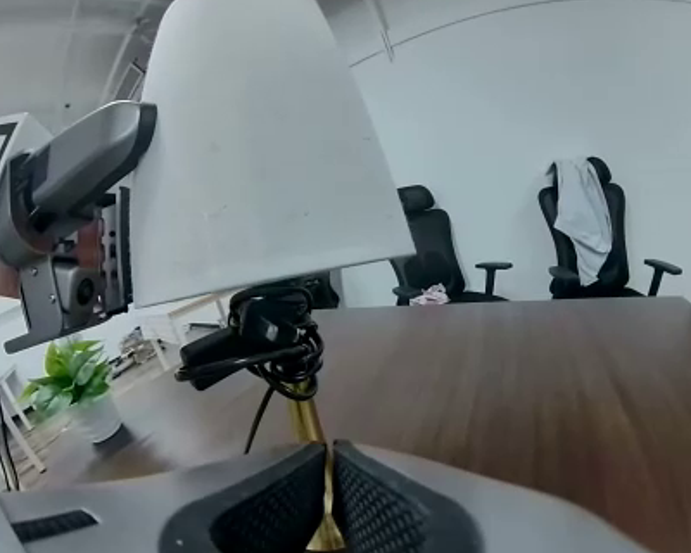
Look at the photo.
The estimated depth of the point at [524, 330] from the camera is 40.7 centimeters.
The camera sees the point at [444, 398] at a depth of 30.1 centimeters.
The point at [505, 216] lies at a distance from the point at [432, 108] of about 81.5 centimeters.
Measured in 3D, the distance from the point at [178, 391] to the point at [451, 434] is 55.4 centimeters.
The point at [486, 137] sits 140.8 centimeters from the camera.
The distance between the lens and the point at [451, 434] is 24.0 centimeters.
